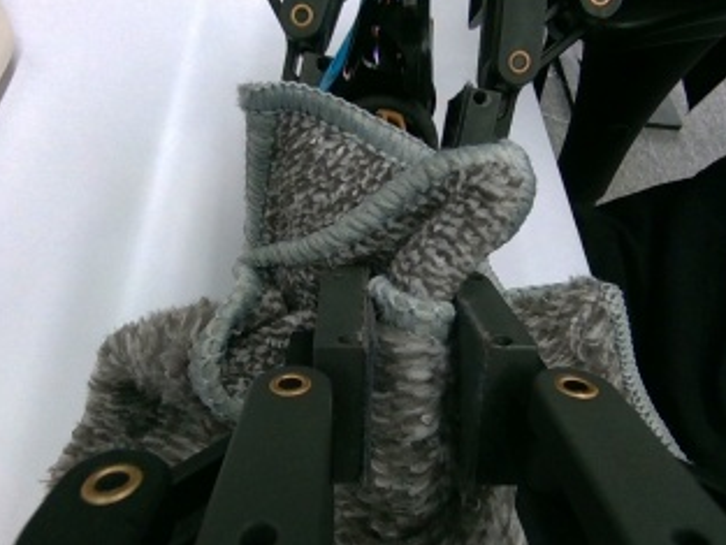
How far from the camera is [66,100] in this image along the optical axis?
0.261 meters

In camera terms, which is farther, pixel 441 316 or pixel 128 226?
pixel 128 226

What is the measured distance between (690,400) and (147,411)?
28.6cm

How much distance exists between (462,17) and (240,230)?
217mm

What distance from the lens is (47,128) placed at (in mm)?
251

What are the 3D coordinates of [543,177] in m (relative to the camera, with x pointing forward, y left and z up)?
(0.274, -0.098, 0.052)

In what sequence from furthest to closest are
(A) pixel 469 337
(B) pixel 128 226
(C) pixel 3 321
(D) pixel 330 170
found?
(B) pixel 128 226
(C) pixel 3 321
(D) pixel 330 170
(A) pixel 469 337

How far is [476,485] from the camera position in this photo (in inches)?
3.24

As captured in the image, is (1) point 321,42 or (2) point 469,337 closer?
(2) point 469,337

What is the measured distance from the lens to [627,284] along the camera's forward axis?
1.139 ft

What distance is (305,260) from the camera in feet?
0.356

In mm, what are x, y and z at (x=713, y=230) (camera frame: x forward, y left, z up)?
(350, -244, 29)

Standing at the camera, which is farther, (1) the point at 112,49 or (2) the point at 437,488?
(1) the point at 112,49

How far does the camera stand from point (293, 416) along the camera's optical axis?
6.3 centimetres

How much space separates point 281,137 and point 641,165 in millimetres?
1313

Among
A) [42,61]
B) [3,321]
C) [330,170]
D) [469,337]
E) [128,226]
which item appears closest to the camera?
[469,337]

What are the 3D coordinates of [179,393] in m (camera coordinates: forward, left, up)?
(0.107, 0.039, -0.026)

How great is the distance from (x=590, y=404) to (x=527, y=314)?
33 mm

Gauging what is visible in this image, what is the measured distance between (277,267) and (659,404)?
0.869 feet

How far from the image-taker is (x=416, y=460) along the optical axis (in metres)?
0.088

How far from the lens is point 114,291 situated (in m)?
0.214

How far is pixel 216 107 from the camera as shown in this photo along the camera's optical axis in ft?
0.893

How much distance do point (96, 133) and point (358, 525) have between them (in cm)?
24.2
